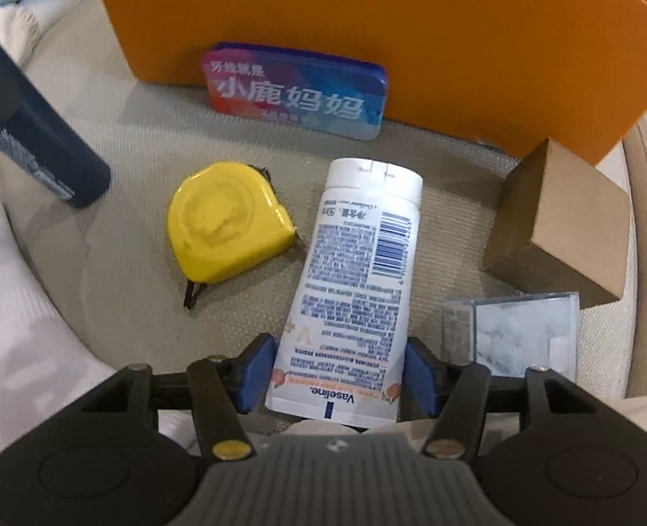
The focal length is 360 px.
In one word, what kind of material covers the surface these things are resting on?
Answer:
Fabric
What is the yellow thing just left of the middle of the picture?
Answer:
A tape measure
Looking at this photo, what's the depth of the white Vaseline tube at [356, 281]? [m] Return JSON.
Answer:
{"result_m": 0.148}
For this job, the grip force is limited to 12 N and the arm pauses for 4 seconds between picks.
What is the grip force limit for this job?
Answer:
12 N
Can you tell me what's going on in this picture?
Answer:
A black gripper with blue fingertips reaches in from the bottom, around a white Vaseline tube with printed labels. Around it on a light fabric surface are a yellow tape measure, a colorful printed case, a plain brown box, a clear case and a dark bottle. A large orange object stands at the back.
